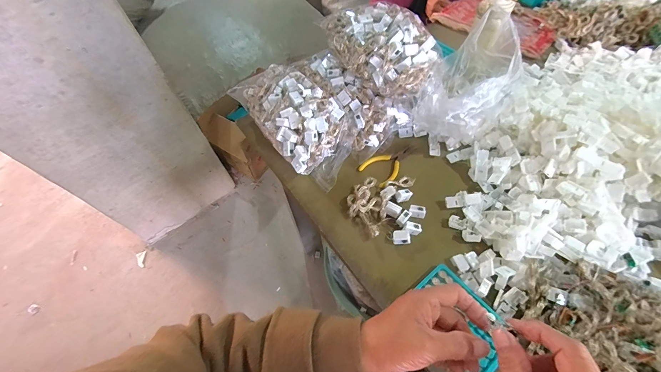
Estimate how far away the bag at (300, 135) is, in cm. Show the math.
Edges: (244, 80), (333, 186)
Physical size parallel to the image plane ≈ 27.8 cm
Size in pixels = sqrt((333 - 244)^2 + (186 - 80)^2) = 138 px
Focal length ≈ 280 px
Distance = focal length * physical size / size in pixels = 280 * 27.8 / 138 = 56.4 cm
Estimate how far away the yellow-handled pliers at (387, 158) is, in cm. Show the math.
Edges: (356, 168), (410, 153)
Physical size parallel to the image plane ≈ 10.9 cm
Size in pixels = sqrt((410 - 356)^2 + (168 - 153)^2) = 56 px
Distance = focal length * physical size / size in pixels = 280 * 10.9 / 56 = 54.5 cm
